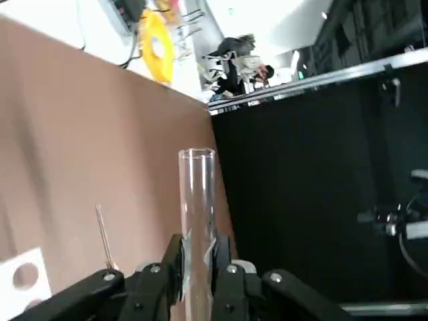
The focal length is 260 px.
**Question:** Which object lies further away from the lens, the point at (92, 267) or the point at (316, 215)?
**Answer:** The point at (316, 215)

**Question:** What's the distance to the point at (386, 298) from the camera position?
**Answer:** 1.27 m

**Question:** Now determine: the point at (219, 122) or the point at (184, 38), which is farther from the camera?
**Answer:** The point at (219, 122)

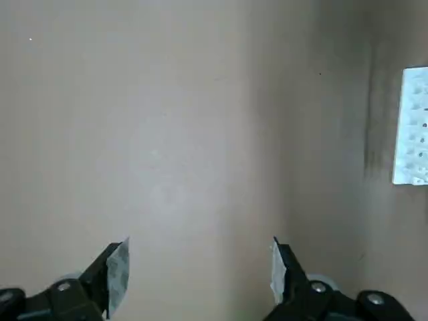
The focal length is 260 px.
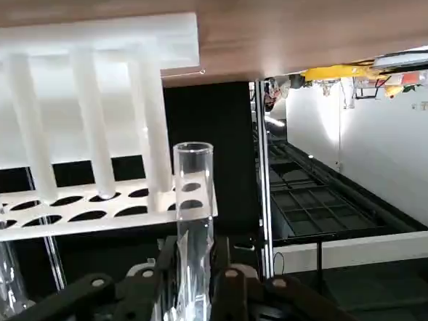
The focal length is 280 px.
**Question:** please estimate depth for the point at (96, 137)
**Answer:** 0.12 m

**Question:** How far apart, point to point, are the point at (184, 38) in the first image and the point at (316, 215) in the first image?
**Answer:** 1.03 m

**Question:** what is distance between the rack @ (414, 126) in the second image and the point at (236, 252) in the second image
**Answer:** 0.43 m

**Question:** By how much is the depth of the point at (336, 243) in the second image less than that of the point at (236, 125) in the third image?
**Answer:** 0.86 m

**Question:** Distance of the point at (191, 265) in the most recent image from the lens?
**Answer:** 0.14 m

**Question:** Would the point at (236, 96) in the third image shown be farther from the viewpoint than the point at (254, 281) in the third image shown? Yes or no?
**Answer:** Yes

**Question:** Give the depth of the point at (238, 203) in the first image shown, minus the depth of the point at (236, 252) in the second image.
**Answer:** 0.84 m

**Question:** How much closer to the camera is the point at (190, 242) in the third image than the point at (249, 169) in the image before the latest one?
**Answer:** 0.39 m

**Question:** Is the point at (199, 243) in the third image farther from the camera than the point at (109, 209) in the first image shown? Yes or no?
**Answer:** No

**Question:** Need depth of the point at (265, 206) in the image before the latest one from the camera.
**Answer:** 0.54 m

